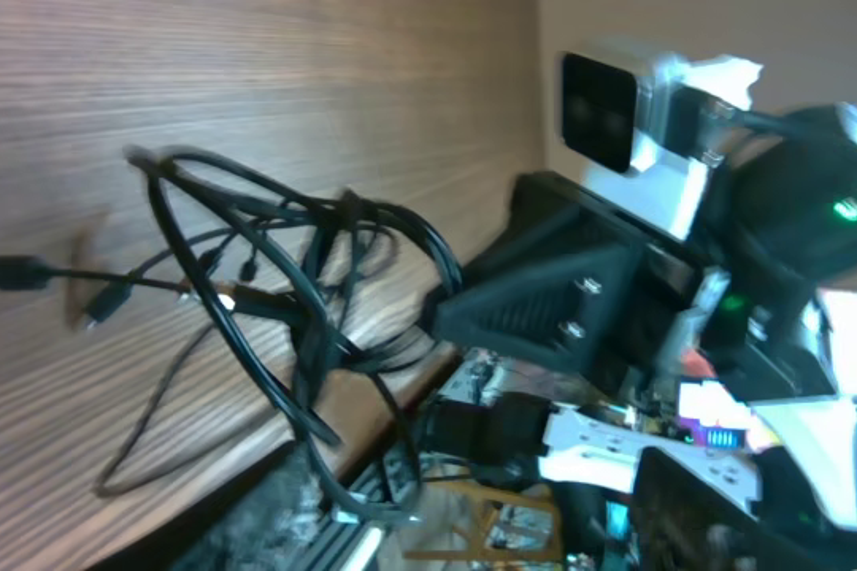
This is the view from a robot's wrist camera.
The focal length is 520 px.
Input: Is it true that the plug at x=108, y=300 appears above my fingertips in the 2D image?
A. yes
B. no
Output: A
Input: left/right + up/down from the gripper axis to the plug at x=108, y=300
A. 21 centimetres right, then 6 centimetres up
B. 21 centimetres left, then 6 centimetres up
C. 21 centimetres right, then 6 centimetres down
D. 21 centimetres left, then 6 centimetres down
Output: D
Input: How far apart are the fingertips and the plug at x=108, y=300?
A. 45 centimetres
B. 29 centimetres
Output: B
